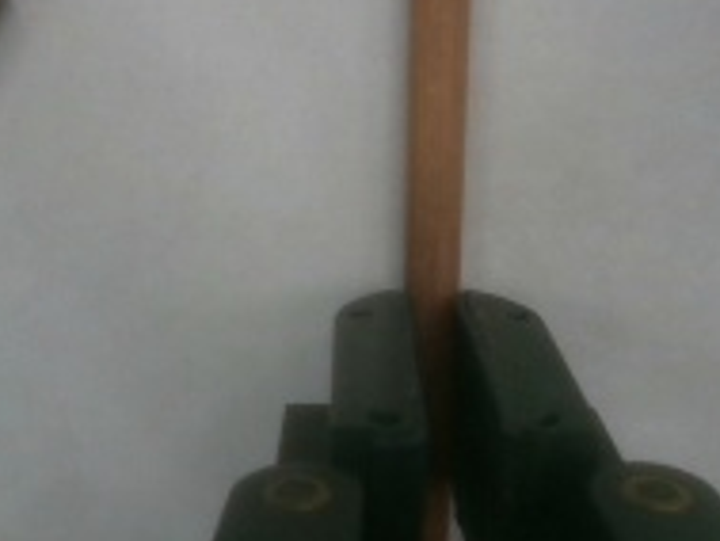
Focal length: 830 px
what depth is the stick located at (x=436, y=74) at About 0.103m.
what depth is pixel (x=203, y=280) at About 0.108m.
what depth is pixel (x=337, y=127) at About 0.107m.
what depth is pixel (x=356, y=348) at About 0.081m.
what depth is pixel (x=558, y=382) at About 0.074m.
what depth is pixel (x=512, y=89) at About 0.106m.
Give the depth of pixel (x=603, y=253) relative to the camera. About 0.108m.
